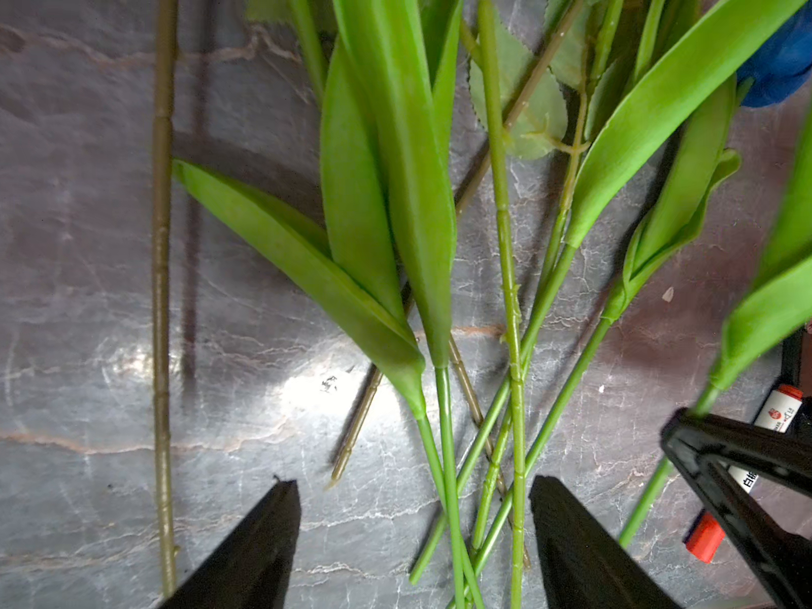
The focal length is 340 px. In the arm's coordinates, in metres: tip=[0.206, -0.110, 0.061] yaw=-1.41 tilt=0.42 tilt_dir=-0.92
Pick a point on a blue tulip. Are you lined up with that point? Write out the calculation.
Blue tulip: pixel (780, 64)
Spot straight below the gripper: (371, 402)
Error right in the image ≈ 0.174 m
Error up in the image ≈ 0.125 m
Image right, in the arm's axes = (cos(yaw), sin(yaw)) = (cos(-1.41), sin(-1.41)) = (0.160, -0.987)
Image up, in the arm's axes = (-sin(yaw), cos(yaw)) = (0.987, 0.160)
Move = error right * image right + error up * image up = 0.174 * (0.160, -0.987) + 0.125 * (0.987, 0.160) = (0.151, -0.152) m
Goal = tip + move = (0.206, -0.110) + (0.151, -0.152) = (0.357, -0.262) m
Distance to move = sqrt(0.151^2 + (-0.152)^2) = 0.214 m
Lined up (within 0.02 m)? 0.214 >= 0.02, so no
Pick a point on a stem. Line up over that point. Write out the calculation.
Stem: pixel (158, 366)
Spot straight below the gripper: (371, 402)
Error right in the image ≈ -0.069 m
Error up in the image ≈ 0.026 m
Image right, in the arm's axes = (cos(yaw), sin(yaw)) = (cos(-1.41), sin(-1.41)) = (0.160, -0.987)
Image up, in the arm's axes = (-sin(yaw), cos(yaw)) = (0.987, 0.160)
Move = error right * image right + error up * image up = -0.069 * (0.160, -0.987) + 0.026 * (0.987, 0.160) = (0.015, 0.072) m
Goal = tip + move = (0.206, -0.110) + (0.015, 0.072) = (0.221, -0.038) m
Distance to move = sqrt(0.015^2 + 0.072^2) = 0.074 m
Lined up to begin with (within 0.02 m)? 0.074 >= 0.02, so no
